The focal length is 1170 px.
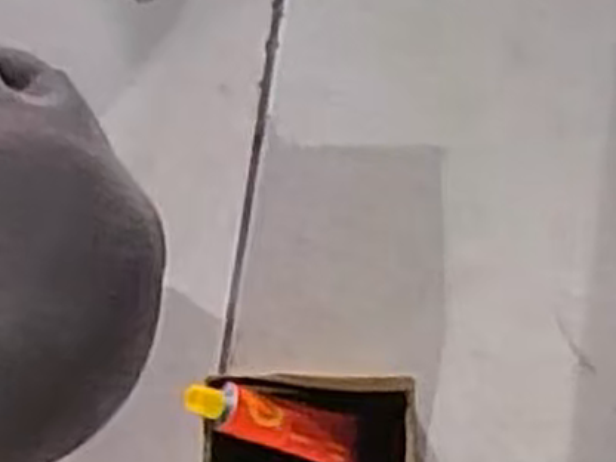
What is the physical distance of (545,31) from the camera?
0.613m

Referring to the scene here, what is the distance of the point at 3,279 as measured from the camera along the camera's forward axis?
0.242 metres

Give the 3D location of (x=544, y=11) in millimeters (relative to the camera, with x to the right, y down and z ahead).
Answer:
(124, -115, 616)

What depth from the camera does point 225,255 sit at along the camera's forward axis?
23.34 inches

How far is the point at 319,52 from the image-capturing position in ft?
2.024

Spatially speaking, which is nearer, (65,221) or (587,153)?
(65,221)

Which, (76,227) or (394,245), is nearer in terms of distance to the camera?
(76,227)

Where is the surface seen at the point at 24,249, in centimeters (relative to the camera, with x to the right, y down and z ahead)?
(-5.9, 0.4, 24.5)

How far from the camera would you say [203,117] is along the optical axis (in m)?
0.609

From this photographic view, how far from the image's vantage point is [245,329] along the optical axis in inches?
23.07

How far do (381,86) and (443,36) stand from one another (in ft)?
0.141

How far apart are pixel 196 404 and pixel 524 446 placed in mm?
168

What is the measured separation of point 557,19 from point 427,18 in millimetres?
68

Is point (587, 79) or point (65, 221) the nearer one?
point (65, 221)

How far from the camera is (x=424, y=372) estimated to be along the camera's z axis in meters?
0.578

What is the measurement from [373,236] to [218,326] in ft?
0.298

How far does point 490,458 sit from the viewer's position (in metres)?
0.562

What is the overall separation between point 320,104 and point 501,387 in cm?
17.2

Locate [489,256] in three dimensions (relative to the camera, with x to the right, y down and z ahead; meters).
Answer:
(0.092, 0.013, 0.590)

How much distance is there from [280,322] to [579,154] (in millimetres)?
175

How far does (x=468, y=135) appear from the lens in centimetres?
60.3
